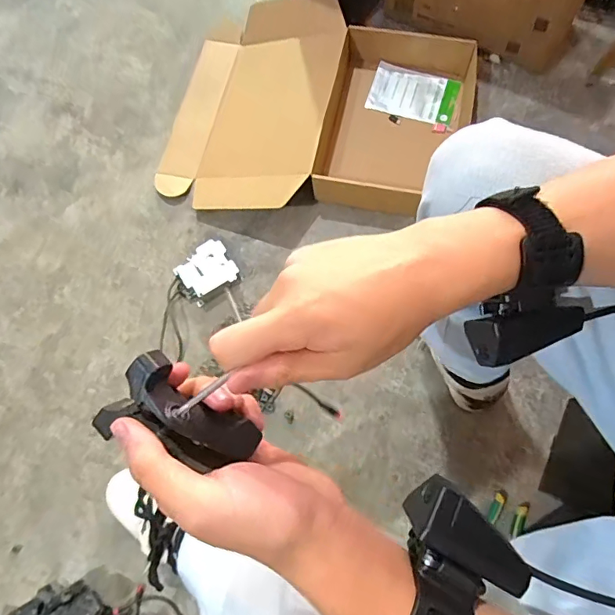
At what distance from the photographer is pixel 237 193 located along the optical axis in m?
0.875

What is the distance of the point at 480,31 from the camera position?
3.420 feet

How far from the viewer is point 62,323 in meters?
0.875

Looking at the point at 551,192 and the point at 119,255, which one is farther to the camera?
the point at 119,255

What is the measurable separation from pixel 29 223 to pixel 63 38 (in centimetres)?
48.2

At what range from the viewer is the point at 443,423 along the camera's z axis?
2.562 ft

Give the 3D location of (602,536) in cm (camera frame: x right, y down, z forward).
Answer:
(25.4, 19.6, 39.9)

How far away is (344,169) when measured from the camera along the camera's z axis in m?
0.937

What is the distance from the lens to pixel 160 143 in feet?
3.227

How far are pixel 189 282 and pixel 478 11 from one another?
0.852 m

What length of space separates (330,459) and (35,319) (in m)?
0.591

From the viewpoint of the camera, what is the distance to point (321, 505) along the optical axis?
234 millimetres

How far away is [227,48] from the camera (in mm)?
1011

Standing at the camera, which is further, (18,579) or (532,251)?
(18,579)

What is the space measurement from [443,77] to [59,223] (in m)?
0.851

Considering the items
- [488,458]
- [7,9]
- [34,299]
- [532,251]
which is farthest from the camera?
[7,9]

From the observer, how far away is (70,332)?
86.8cm

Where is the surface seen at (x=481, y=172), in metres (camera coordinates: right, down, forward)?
(0.124, -0.096, 0.326)

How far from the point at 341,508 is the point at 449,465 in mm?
566

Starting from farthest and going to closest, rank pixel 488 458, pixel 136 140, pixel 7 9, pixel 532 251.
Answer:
pixel 7 9, pixel 136 140, pixel 488 458, pixel 532 251

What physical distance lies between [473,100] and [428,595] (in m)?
0.933

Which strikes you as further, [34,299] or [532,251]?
[34,299]

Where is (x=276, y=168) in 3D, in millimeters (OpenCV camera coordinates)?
(-60, -277, 921)
